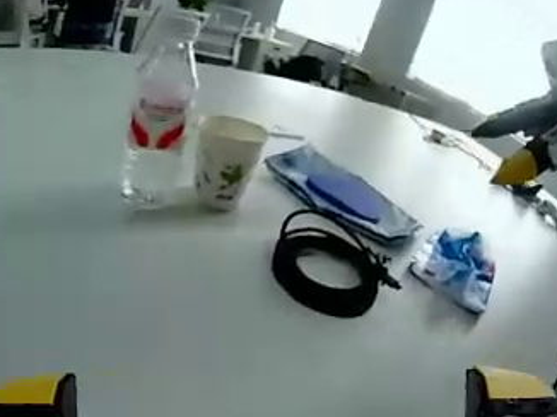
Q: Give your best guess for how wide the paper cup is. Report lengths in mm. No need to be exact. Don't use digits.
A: Fifty-seven millimetres
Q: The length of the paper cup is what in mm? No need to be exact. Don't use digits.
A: One hundred millimetres
